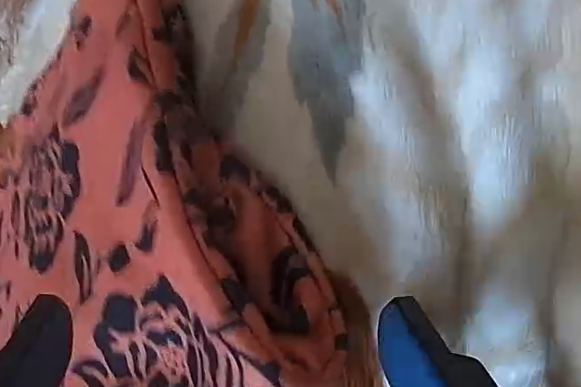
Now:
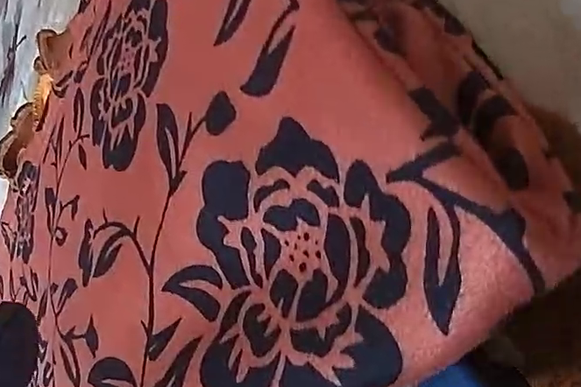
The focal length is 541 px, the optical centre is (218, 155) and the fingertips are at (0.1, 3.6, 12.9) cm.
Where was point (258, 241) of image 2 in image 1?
[141, 350]
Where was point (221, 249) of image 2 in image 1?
[109, 352]
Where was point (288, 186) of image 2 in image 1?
[161, 318]
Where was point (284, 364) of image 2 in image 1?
out of view
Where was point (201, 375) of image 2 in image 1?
out of view
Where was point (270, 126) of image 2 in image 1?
[152, 276]
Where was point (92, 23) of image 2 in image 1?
[30, 132]
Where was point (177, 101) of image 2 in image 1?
[90, 235]
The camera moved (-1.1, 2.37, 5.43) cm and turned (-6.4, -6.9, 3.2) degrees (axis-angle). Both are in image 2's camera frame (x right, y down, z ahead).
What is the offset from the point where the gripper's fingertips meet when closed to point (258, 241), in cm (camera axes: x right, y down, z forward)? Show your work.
Same point in image 1: (141, 350)
Lens distortion: too large to triangulate
Depth by eye ≈ 12.3 cm
Right of the camera = (x - centre x) × depth / focal length = (258 - 218) × 12.3 / 541 = 0.9 cm
Down from the camera = (y - centre y) × depth / focal length = (241 - 155) × 12.3 / 541 = 2.0 cm
Offset = (right, down, depth) - fingertips = (0.9, 2.0, 12.3) - (0.1, 3.6, 12.9) = (0.8, -1.6, -0.6) cm
Would the fingertips close on that exact spot? maybe
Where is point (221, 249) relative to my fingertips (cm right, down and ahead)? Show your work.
Same point in image 1: (109, 352)
Lens distortion: too large to triangulate
Depth by eye ≈ 13.5 cm
Right of the camera = (x - centre x) × depth / focal length = (221 - 218) × 13.5 / 541 = 0.1 cm
Down from the camera = (y - centre y) × depth / focal length = (249 - 155) × 13.5 / 541 = 2.3 cm
Offset = (right, down, depth) - fingertips = (0.1, 2.3, 13.5) - (0.1, 3.6, 12.9) = (0.0, -1.3, 0.6) cm
Would the fingertips close on that exact spot? maybe
